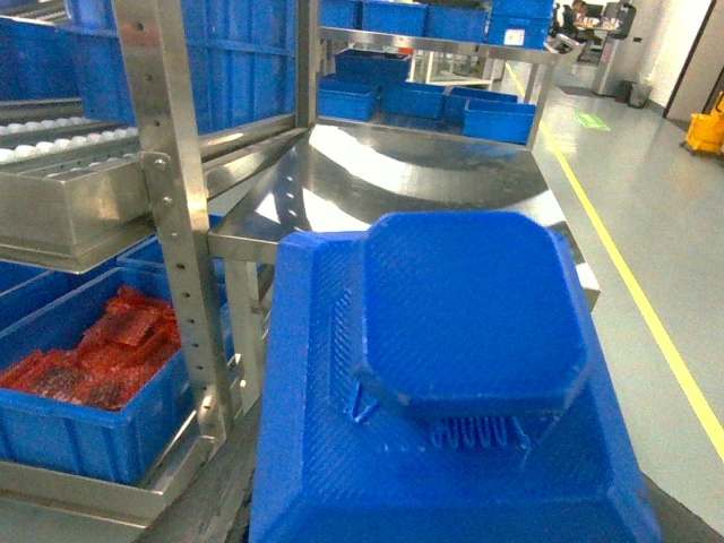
1. Find the real distance, not the image one, between the roller shelf located at column 67, row 147 and the spot at column 451, row 275. In millimeters, please.
roughly 868 mm
2. What's nearer the camera in this picture, the roller shelf located at column 67, row 147 or the spot at column 380, row 138?
the roller shelf located at column 67, row 147
3. please estimate depth for the spot at column 348, row 141
In millimeters, please.
roughly 1078 mm
4. From the camera's point of view, which is nearer: the spot at column 451, row 275 or the spot at column 115, row 329?
the spot at column 451, row 275
5. I want to know how far the spot at column 422, row 230 is from the camera. In millimeters, please.
roughly 64 mm
6. The spot at column 303, row 40 — depth (millimeters)?
roughly 1053 mm
7. How far away does the spot at column 132, row 87 sit from the point where this was shot (millimeters)?
roughly 509 mm
8. Could you work out the distance between the spot at column 115, row 329 and the spot at column 422, row 230 (millimeters)?
roughly 1136 mm
